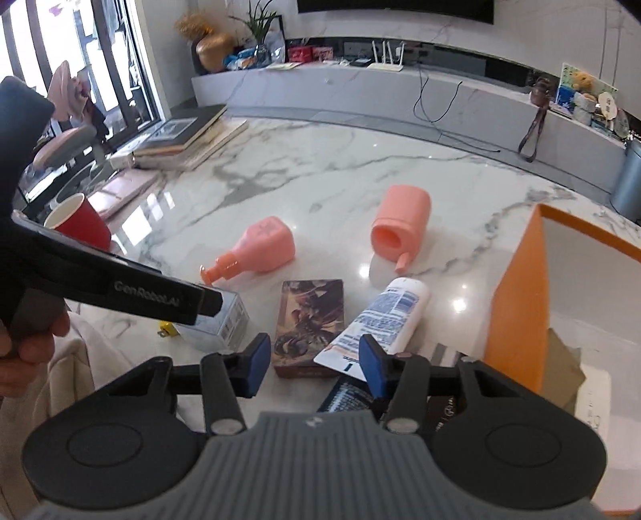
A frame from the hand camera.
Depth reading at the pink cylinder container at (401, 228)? 27.7 cm
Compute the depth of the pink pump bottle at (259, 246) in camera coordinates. 29.4 cm
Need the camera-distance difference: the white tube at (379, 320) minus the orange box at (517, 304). 4.5 cm
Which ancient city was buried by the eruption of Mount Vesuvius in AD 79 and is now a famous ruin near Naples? Pompeii
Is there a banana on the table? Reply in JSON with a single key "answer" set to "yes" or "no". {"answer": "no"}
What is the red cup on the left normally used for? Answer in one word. Drinking
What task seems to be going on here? A gripper seems to be about to pick up small items from a marble table, perhaps to put them in the open box.
